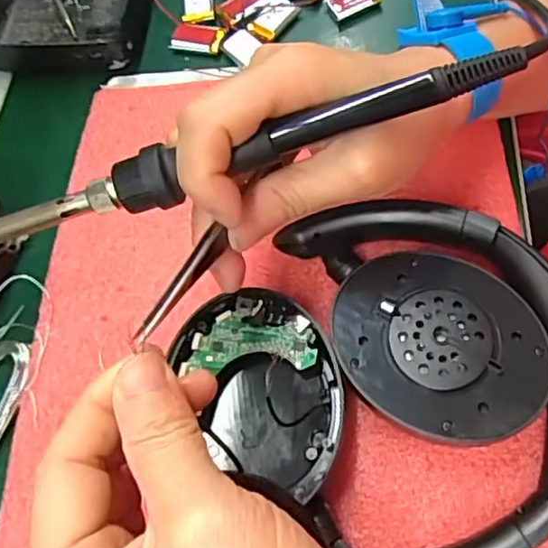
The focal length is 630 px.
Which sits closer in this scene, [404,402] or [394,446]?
[404,402]

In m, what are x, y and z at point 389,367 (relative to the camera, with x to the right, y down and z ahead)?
(0.046, 0.036, 0.247)

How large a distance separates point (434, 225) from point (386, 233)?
0.023 meters

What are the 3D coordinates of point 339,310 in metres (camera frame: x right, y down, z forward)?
(0.028, 0.014, 0.263)

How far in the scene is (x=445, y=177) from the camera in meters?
0.304

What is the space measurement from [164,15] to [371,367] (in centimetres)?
26.7

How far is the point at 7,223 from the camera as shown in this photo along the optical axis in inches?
9.41

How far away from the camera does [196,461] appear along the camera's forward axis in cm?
18.1

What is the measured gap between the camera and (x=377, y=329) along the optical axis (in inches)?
10.05

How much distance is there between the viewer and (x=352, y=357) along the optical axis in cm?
25.3

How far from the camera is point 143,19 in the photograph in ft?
1.311

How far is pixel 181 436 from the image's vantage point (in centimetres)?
18.7

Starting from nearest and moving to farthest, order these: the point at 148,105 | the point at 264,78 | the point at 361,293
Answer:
the point at 264,78, the point at 361,293, the point at 148,105

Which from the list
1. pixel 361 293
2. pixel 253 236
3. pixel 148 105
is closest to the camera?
pixel 253 236

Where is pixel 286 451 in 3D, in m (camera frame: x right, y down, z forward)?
(0.007, 0.072, 0.271)

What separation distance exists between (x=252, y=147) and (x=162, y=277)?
117 millimetres

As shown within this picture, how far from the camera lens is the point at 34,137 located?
0.386 meters

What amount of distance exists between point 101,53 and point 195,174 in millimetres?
208

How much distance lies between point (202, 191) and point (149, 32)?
0.226 metres

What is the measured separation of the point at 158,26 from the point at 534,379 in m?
0.304

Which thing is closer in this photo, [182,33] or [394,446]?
[394,446]

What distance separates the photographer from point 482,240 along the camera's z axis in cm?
26.6
